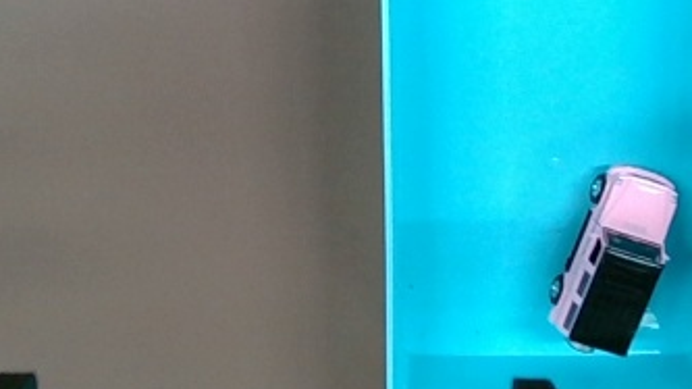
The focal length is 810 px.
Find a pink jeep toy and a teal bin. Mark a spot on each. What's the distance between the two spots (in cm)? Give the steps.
Pink jeep toy: at (601, 292), depth ~ 54.3 cm
Teal bin: at (549, 57), depth ~ 56.2 cm
Difference in the image plane ~ 16.3 cm
Depth difference = 56.2 - 54.3 = 1.9 cm
Straight-line distance = sqrt(difference in the image plane**2 + depth difference**2) = sqrt(16.3**2 + 1.9**2) = 16.4 cm
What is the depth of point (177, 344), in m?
0.617
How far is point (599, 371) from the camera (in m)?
0.583
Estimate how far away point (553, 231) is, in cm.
58.6
